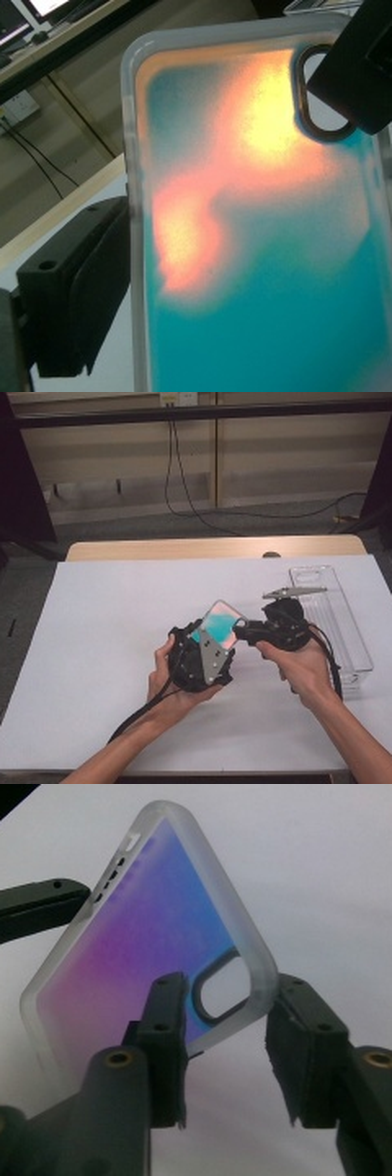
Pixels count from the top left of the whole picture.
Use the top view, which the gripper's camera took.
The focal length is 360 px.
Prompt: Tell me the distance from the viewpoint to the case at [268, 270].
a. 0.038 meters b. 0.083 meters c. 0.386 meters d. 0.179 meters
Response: b.

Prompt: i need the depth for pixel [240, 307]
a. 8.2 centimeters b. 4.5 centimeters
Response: a.

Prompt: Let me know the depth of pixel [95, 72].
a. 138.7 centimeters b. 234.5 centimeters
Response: a.

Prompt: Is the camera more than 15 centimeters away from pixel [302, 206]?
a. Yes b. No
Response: b.

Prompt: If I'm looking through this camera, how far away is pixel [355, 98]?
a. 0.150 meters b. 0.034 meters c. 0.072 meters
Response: c.

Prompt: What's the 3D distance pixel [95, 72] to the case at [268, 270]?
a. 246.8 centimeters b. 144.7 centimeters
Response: b.

